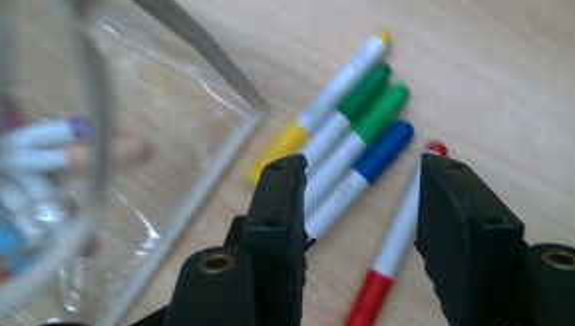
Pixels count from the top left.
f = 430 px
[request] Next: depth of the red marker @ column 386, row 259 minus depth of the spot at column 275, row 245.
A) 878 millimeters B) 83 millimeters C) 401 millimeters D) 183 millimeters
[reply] D
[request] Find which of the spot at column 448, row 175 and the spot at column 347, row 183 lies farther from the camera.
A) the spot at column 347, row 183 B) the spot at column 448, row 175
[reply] A
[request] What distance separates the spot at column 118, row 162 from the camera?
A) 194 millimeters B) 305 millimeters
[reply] B
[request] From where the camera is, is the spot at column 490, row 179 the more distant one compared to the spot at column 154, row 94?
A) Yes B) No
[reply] B
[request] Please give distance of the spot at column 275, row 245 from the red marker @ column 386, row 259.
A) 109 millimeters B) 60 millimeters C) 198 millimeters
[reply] C
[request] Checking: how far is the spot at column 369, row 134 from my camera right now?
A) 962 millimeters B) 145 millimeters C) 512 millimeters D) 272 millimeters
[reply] D
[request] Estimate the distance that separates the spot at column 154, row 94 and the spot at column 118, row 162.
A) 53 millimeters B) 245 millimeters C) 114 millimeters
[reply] A
